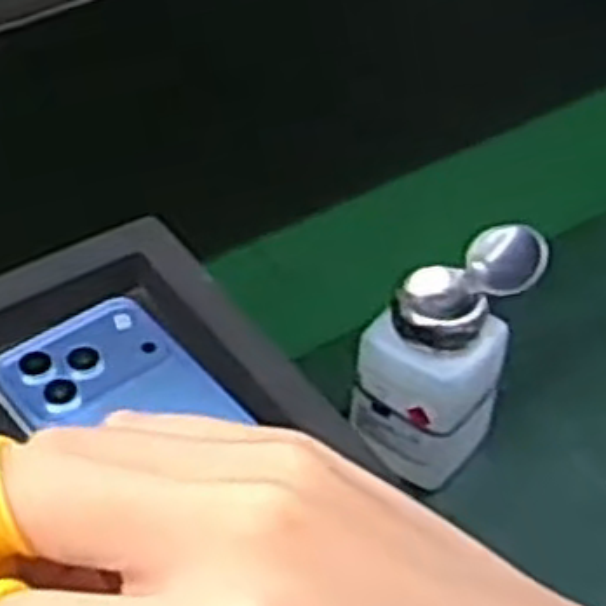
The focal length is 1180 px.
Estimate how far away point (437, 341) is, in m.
0.520
